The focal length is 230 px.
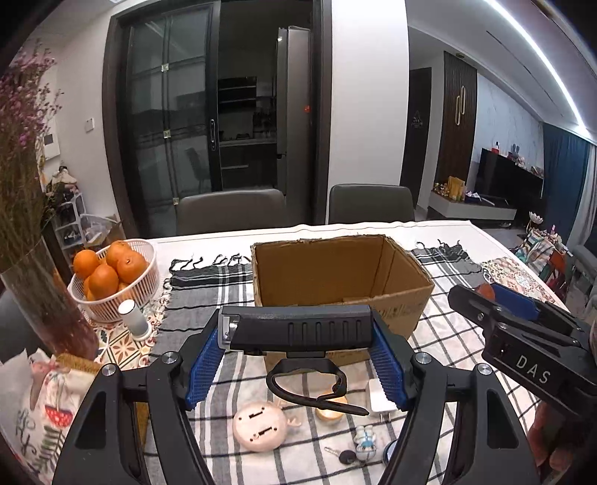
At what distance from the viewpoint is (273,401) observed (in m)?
0.276

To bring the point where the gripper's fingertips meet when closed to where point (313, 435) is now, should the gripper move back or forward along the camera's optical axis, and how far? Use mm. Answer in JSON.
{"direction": "forward", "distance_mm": 101}

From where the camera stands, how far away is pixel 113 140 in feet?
3.511

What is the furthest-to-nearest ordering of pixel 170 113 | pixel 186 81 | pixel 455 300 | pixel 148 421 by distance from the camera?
1. pixel 170 113
2. pixel 186 81
3. pixel 148 421
4. pixel 455 300

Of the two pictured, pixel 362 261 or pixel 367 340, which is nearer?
pixel 367 340

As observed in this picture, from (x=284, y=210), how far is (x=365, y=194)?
12.45 inches

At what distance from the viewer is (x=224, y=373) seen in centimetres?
31.0

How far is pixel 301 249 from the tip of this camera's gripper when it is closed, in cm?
23.1

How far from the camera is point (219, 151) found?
53.30 inches

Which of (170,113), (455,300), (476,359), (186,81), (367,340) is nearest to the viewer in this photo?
(367,340)

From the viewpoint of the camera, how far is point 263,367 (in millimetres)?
324

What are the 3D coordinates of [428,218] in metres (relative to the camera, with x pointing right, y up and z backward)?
(1.732, 0.461, -2.612)

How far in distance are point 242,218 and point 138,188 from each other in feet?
4.165

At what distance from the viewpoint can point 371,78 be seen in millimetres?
1132

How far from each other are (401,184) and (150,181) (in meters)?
3.302

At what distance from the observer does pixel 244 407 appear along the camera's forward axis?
0.242 meters

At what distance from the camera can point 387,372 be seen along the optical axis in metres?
0.075

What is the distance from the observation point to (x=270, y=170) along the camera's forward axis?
128.33 inches

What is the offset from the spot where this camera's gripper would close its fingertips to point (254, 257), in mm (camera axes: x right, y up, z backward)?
(-58, 30, -186)

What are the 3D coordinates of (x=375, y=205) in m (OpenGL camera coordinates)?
(0.298, 0.183, -0.812)

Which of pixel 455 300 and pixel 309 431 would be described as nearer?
pixel 455 300

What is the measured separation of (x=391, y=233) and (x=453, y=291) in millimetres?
623

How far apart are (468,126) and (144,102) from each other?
11.322ft

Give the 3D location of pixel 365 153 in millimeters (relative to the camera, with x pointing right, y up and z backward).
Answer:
(480, 690, -1429)

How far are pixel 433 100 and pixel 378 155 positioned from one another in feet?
5.992

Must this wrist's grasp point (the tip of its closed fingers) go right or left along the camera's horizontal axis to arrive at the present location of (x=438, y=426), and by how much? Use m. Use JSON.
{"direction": "right", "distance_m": 0.040}

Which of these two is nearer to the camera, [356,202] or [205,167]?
[356,202]
